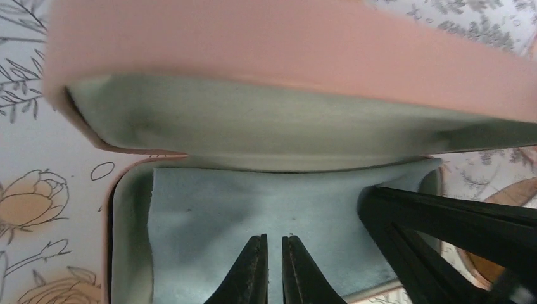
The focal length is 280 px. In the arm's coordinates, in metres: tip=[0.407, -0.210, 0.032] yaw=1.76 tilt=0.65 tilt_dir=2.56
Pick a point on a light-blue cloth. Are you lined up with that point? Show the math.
Light-blue cloth: at (253, 202)
Spot straight below the gripper: (250, 234)
Offset right in the image ≈ 0.000 m
Offset up in the image ≈ 0.013 m
Image right, in the arm's axes = (cos(yaw), sin(yaw)) = (cos(1.76), sin(1.76)) = (-0.188, 0.982)
Image up, in the arm's axes = (-sin(yaw), cos(yaw)) = (-0.982, -0.188)
Move = offset right · image right + offset up · image up = 0.000 · (-0.188, 0.982) + 0.013 · (-0.982, -0.188) = (-0.013, -0.002) m
Goal = tip + move = (0.407, -0.210) + (-0.013, -0.002) = (0.394, -0.212) m
Length of the move = √((-0.013)² + (-0.002)²) = 0.013 m
Lined up (within 0.02 m)? 0.013 < 0.02, so yes
